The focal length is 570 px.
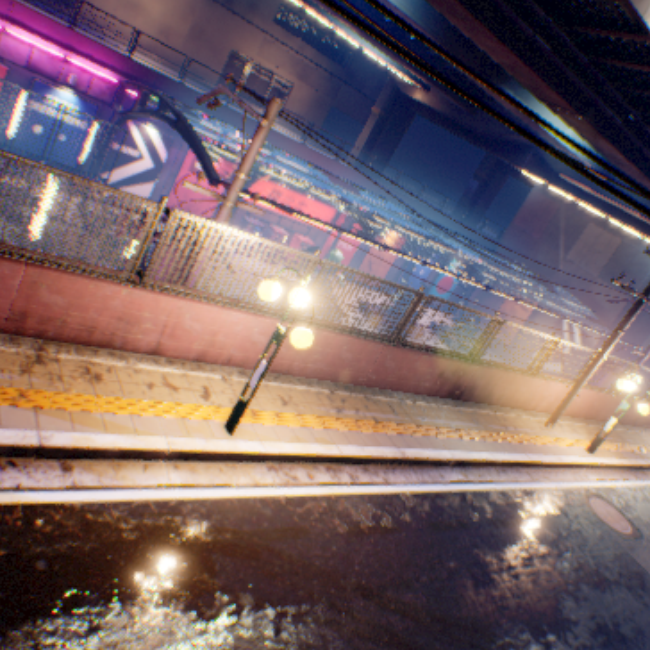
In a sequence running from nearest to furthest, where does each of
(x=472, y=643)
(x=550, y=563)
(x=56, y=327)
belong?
(x=472, y=643)
(x=56, y=327)
(x=550, y=563)

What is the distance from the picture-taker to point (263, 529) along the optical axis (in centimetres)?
696

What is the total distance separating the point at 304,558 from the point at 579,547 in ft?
20.2

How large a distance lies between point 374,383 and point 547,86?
11.4m

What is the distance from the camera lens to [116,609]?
209 inches

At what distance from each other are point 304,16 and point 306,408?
4907cm

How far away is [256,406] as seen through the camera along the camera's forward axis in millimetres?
8858

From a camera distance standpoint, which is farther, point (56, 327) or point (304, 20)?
point (304, 20)

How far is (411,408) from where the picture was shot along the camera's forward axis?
37.8 feet

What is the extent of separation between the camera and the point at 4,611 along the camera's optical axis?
490 centimetres

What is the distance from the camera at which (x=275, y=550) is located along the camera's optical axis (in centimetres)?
675

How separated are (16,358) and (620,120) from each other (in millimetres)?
19489

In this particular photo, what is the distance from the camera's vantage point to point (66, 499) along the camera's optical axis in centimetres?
612

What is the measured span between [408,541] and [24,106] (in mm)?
22736

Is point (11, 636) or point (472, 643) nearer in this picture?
point (11, 636)

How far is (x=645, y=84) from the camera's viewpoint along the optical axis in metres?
16.4

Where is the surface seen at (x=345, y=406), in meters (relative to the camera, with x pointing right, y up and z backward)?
(0.43, -1.45, -10.22)

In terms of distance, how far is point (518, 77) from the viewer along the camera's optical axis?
58.2ft

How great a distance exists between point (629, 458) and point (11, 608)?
52.0 feet

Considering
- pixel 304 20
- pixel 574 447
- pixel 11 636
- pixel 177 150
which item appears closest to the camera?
pixel 11 636

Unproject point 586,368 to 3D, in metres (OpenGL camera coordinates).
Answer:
(6.76, -1.13, -13.94)

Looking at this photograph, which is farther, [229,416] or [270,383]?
[270,383]

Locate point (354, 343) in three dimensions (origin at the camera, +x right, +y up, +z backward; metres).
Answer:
(0.60, -0.35, -10.44)
